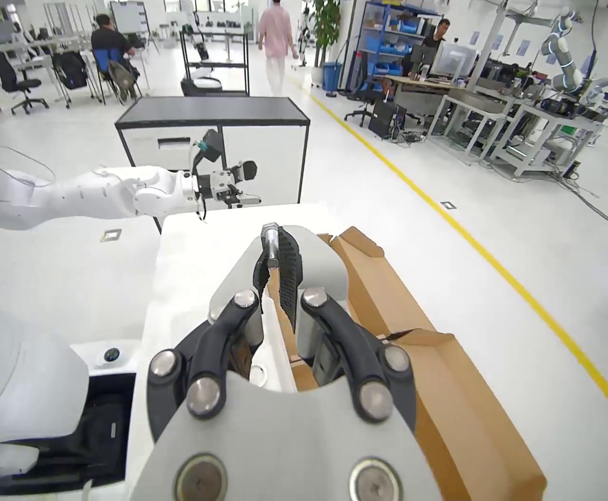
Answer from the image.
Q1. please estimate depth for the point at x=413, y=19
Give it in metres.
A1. Depth: 3.78 m.

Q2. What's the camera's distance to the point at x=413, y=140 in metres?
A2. Looks like 3.37 m.

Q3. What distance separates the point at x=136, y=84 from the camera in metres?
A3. That's 3.82 m.

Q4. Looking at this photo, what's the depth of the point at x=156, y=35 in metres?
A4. 4.48 m.

